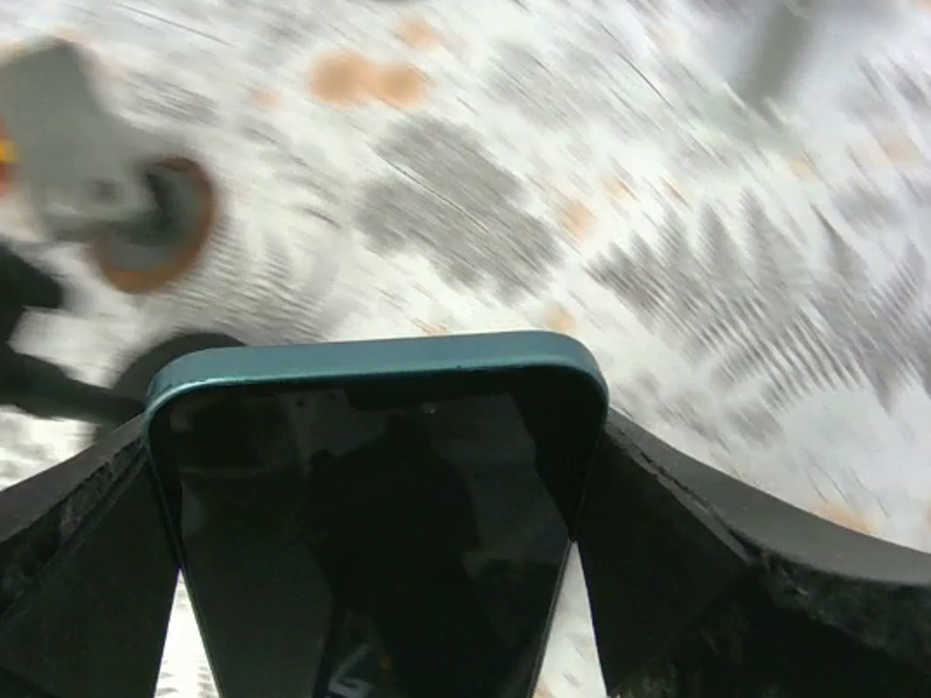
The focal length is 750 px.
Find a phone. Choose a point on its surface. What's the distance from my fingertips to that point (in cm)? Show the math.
Where the fingertips would meet: pixel (380, 412), depth ≈ 14.9 cm
Phone: pixel (369, 466), depth ≈ 11.8 cm
Forward = object depth − fingertip depth = 11.8 − 14.9 = -3.1 cm
Right of the fingertips ≈ -0.2 cm
Down from the fingertips ≈ 0.5 cm
Distance = √(forward² + right² + down²) = √((-3.1)² + (-0.2)² + 0.5²) = 3.1 cm
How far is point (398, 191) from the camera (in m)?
0.428
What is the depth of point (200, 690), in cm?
36.1
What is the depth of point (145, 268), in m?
0.452
